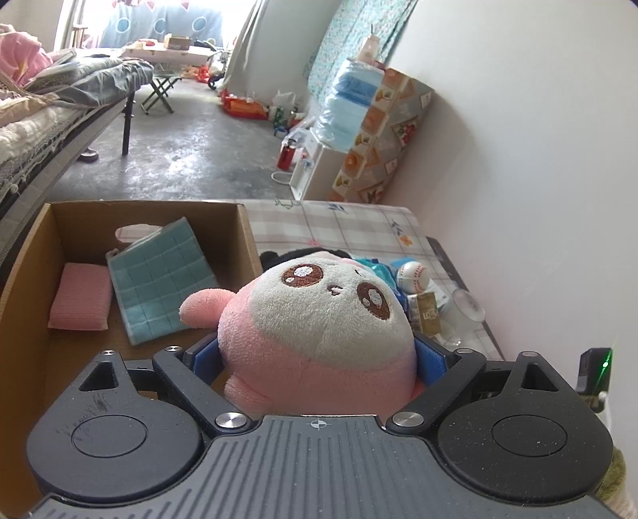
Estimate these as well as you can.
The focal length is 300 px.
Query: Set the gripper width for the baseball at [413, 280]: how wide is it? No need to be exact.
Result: 5 centimeters
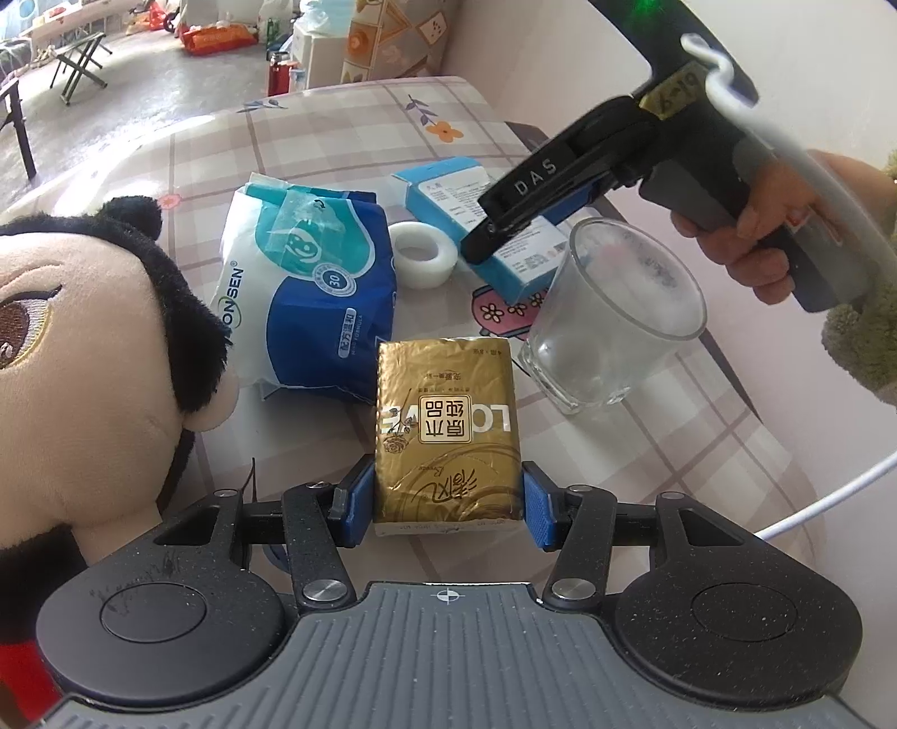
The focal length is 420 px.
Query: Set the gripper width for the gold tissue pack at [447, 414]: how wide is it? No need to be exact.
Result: 4 centimeters
